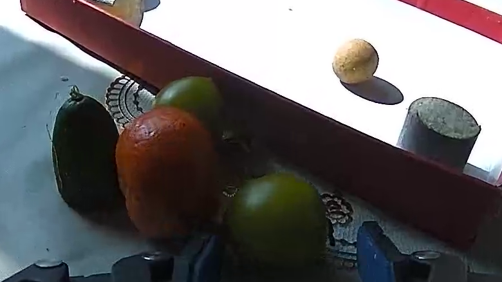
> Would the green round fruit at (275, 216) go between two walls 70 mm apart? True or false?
true
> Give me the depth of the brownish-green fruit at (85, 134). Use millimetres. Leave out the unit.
166
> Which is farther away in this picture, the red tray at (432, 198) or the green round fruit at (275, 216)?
red tray
